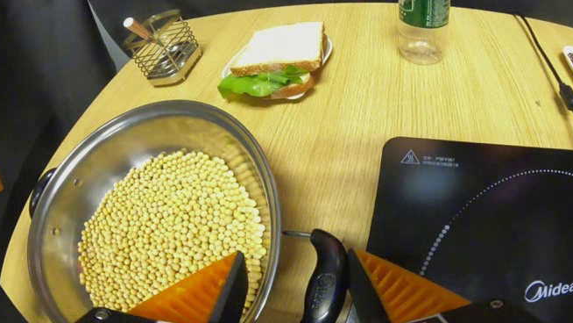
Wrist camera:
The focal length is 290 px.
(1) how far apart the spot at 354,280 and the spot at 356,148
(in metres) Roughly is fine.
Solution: 0.17 metres
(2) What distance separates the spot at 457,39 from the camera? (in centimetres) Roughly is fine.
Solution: 33 centimetres
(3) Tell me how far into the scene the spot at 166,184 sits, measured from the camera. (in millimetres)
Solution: 255 millimetres
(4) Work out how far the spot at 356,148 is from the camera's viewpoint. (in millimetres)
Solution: 267 millimetres
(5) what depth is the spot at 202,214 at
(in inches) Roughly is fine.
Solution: 9 inches
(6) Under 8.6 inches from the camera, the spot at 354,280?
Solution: Yes
